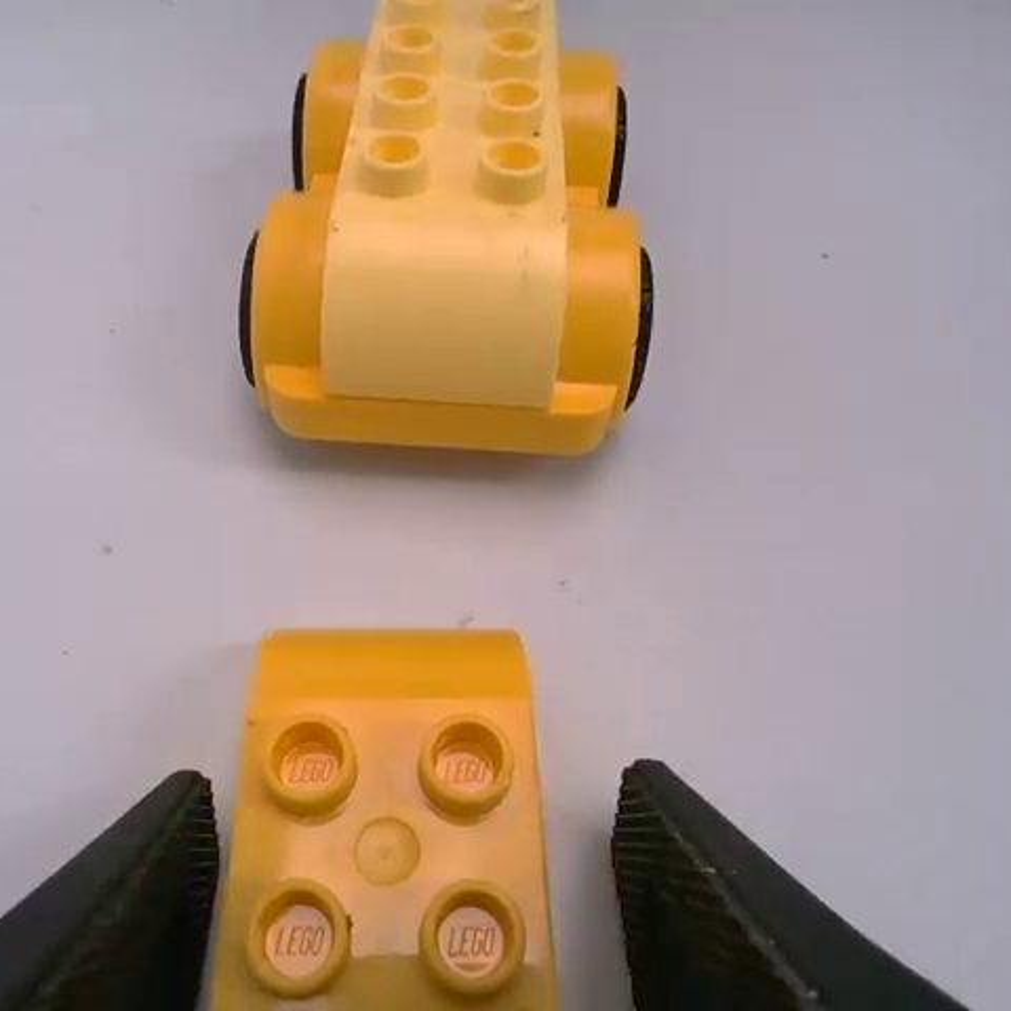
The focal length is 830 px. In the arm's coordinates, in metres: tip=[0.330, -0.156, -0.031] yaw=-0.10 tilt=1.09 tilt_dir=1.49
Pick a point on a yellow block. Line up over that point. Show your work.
Yellow block: at (384, 889)
Going straight down, the gripper lands at: (418, 812)
Offset right in the picture ≈ -0.003 m
Offset up in the picture ≈ -0.011 m
Picture right, in the arm's axes = (cos(yaw), sin(yaw)) = (cos(-0.10), sin(-0.10)) = (0.995, -0.100)
Picture up, in the arm's axes = (-sin(yaw), cos(yaw)) = (0.100, 0.995)
Move = offset right × picture right + offset up × picture up = -0.003 × (0.995, -0.100) + (-0.011) × (0.100, 0.995) = (-0.004, -0.011) m
Goal = tip + move = (0.330, -0.156) + (-0.004, -0.011) = (0.326, -0.167) m
Length of the move = √((-0.004)² + (-0.011)²) = 0.012 m
Lined up before moving (within 0.02 m)? 0.012 < 0.02, so yes
